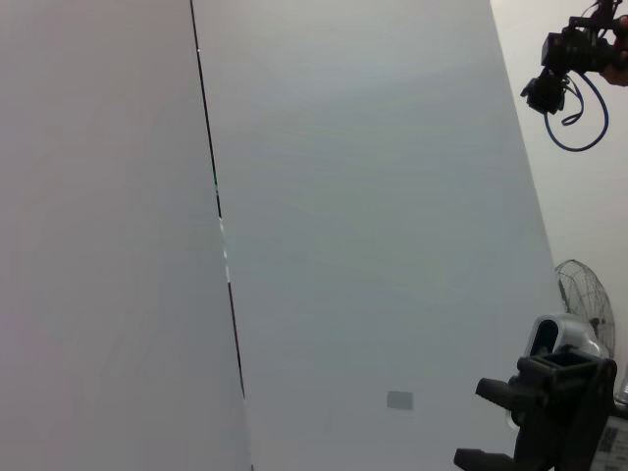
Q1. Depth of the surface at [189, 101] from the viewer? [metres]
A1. 0.819

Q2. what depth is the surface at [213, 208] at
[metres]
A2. 0.816

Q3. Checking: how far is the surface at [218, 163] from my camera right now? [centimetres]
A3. 84.1

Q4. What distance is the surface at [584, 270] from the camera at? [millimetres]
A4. 2400

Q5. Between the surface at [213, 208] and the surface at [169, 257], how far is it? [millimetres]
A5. 155

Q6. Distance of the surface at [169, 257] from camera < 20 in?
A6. no

